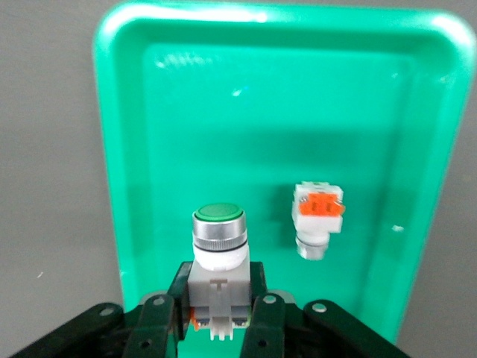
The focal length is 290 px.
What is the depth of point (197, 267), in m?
0.15
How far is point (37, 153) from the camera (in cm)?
25.7
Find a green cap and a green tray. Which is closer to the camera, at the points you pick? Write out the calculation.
Green cap: pixel (222, 212), depth ~ 15.2 cm
Green tray: pixel (232, 102), depth ~ 23.6 cm
Compare the depths: 15.2 < 23.6
Closer: green cap
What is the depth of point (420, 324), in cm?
30.9
